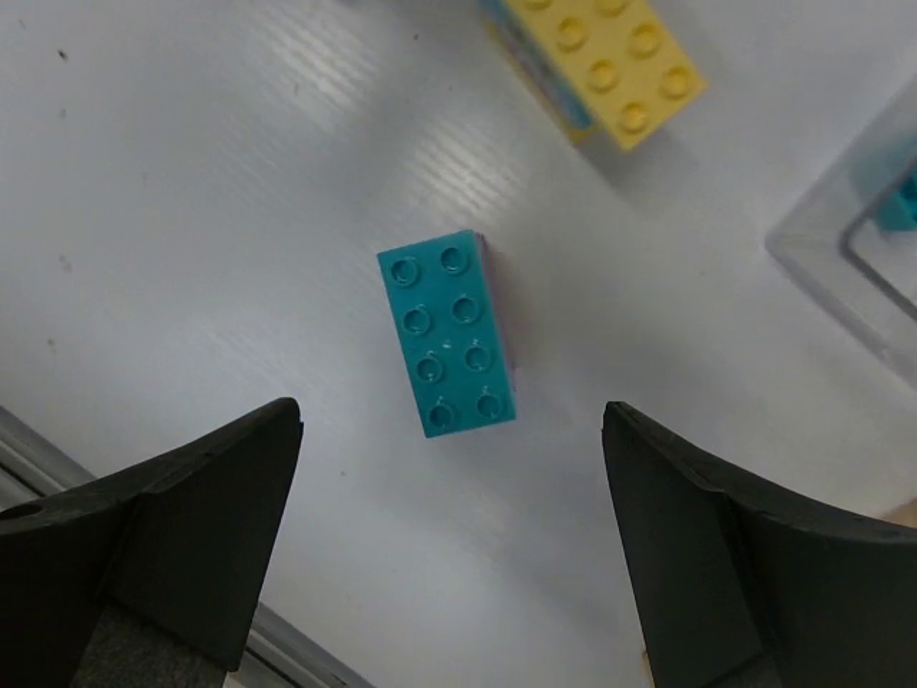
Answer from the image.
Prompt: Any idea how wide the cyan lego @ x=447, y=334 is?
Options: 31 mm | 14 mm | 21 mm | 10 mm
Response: 31 mm

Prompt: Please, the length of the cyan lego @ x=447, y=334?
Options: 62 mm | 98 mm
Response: 62 mm

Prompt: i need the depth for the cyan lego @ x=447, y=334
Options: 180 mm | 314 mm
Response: 180 mm

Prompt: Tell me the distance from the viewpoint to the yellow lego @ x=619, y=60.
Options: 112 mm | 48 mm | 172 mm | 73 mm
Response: 172 mm

